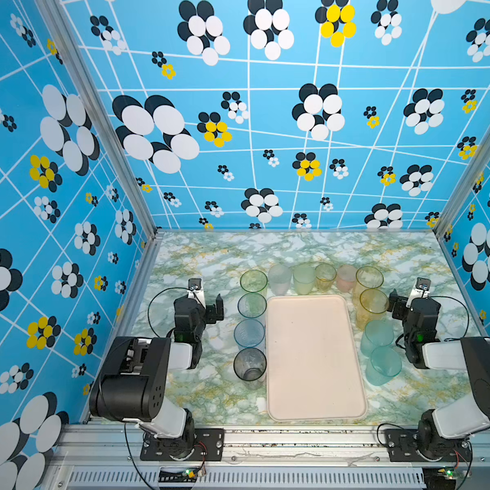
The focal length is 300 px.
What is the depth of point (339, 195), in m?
1.158
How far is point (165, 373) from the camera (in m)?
0.505
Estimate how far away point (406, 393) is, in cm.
83.4
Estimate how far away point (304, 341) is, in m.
0.929
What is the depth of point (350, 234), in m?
1.222
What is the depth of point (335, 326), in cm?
94.9
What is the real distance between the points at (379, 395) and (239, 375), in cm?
40.3
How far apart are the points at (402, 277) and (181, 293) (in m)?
0.792
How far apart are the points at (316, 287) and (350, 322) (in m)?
0.164
